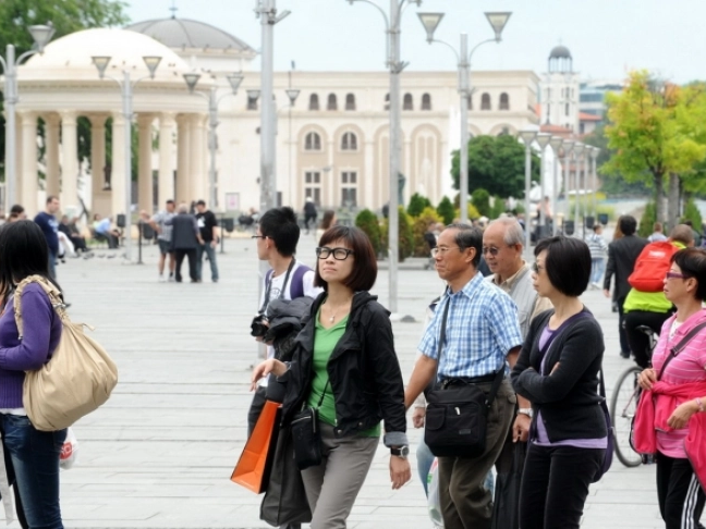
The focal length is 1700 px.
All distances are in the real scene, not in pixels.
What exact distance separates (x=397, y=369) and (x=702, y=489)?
1.30 metres

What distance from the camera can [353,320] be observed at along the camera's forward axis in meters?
6.31

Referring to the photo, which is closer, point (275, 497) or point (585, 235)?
point (275, 497)

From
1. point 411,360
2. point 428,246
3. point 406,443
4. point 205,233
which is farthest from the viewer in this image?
point 428,246

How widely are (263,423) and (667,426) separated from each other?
1561 millimetres

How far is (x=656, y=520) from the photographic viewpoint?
853 centimetres

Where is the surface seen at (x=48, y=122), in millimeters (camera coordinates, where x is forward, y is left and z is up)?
(66718, 11973, 5590)

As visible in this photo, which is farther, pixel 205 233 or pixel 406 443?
pixel 205 233

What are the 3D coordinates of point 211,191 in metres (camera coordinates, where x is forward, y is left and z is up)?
(62.01, 5.16, 2.69)

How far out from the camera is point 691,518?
256 inches

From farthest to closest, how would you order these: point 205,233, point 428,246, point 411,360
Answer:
point 428,246, point 205,233, point 411,360

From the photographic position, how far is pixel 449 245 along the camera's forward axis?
6.65 m

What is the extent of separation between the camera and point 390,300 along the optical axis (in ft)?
76.4

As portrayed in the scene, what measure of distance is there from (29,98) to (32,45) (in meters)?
2.52

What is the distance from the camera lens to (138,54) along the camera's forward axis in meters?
66.8

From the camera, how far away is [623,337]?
1701 cm

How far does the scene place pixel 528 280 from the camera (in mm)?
7369

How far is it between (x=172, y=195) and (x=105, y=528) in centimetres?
6729

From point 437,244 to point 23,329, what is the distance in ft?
5.46

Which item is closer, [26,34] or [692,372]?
[692,372]

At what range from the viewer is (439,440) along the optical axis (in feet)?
20.8

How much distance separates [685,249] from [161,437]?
560cm

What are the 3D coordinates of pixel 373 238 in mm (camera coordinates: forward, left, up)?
(40405, -480, 610)
